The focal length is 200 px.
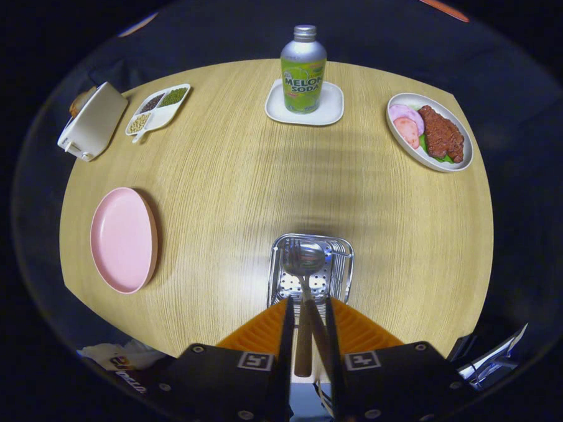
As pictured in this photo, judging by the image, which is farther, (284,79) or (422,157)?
(422,157)

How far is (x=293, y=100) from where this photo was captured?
274mm

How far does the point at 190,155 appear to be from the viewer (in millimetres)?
323

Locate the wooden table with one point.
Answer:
[230,173]

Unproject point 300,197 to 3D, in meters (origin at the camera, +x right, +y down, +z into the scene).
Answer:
(0.027, -0.021, 0.286)

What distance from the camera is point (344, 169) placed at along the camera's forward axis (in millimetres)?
290

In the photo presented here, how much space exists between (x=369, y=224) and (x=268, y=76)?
40.6cm

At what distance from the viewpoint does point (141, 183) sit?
12.70 inches

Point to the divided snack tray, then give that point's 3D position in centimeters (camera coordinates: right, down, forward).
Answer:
(158,108), at (-29.3, -26.9, 34.6)

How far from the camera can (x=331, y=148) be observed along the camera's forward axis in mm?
300

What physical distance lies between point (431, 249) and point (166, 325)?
18.60 inches

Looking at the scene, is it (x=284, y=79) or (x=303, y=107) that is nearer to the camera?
(x=284, y=79)

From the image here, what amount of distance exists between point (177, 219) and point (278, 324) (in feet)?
0.87

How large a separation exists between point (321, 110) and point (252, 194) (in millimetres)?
204

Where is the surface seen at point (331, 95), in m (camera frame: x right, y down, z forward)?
(0.085, -0.252, 0.318)

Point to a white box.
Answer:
(93, 120)

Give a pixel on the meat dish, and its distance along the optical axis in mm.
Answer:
(463, 151), 255 mm

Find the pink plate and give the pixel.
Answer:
(123,240)

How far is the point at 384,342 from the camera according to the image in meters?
0.07

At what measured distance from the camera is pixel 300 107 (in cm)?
29.0

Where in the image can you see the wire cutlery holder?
(328, 286)

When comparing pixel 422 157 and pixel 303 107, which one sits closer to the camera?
pixel 422 157

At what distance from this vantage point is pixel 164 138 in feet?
1.12
